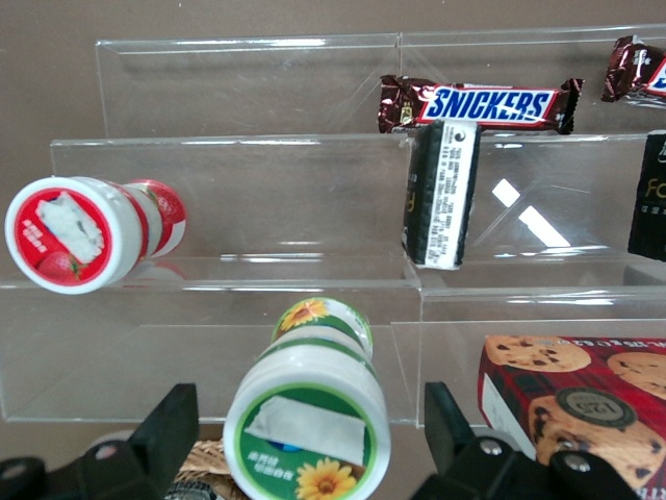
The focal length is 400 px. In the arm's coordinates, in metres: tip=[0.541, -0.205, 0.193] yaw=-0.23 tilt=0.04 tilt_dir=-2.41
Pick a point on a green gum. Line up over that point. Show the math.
Green gum: at (307, 417)
Spot straight below the gripper: (312, 388)
Error right in the picture ≈ 0.002 m
Error up in the picture ≈ 0.006 m (as if seen from straight overhead; perspective puts the point's pixel below the landing spot)
Picture right, in the arm's axes = (cos(yaw), sin(yaw)) = (cos(-0.23), sin(-0.23)) = (0.974, -0.228)
Picture up, in the arm's axes = (-sin(yaw), cos(yaw)) = (0.228, 0.974)
Move = error right * picture right + error up * picture up = 0.002 * (0.974, -0.228) + 0.006 * (0.228, 0.974) = (0.003, 0.005) m
New position = tip + move = (0.541, -0.205) + (0.003, 0.005) = (0.544, -0.200) m
Distance to move = sqrt(0.003^2 + 0.005^2) = 0.006 m
Lined up to begin with (within 0.02 m)? 0.006 < 0.02, so yes
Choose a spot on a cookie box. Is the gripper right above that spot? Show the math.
Cookie box: at (574, 394)
Spot straight below the gripper: (312, 388)
Error right in the picture ≈ 0.100 m
Error up in the picture ≈ -0.003 m
Picture right, in the arm's axes = (cos(yaw), sin(yaw)) = (cos(-0.23), sin(-0.23)) = (0.974, -0.228)
Picture up, in the arm's axes = (-sin(yaw), cos(yaw)) = (0.228, 0.974)
Move = error right * picture right + error up * picture up = 0.100 * (0.974, -0.228) + (-0.003) * (0.228, 0.974) = (0.097, -0.026) m
New position = tip + move = (0.541, -0.205) + (0.097, -0.026) = (0.638, -0.231) m
Distance to move = sqrt(0.097^2 + (-0.026)^2) = 0.100 m
Lined up (within 0.02 m)? 0.100 >= 0.02, so no
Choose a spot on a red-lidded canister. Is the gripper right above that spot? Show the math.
Red-lidded canister: at (88, 231)
Spot straight below the gripper: (312, 388)
Error right in the picture ≈ -0.102 m
Error up in the picture ≈ 0.059 m
Picture right, in the arm's axes = (cos(yaw), sin(yaw)) = (cos(-0.23), sin(-0.23)) = (0.974, -0.228)
Picture up, in the arm's axes = (-sin(yaw), cos(yaw)) = (0.228, 0.974)
Move = error right * picture right + error up * picture up = -0.102 * (0.974, -0.228) + 0.059 * (0.228, 0.974) = (-0.086, 0.081) m
New position = tip + move = (0.541, -0.205) + (-0.086, 0.081) = (0.455, -0.124) m
Distance to move = sqrt((-0.086)^2 + 0.081^2) = 0.118 m
Lined up (within 0.02 m)? 0.118 >= 0.02, so no
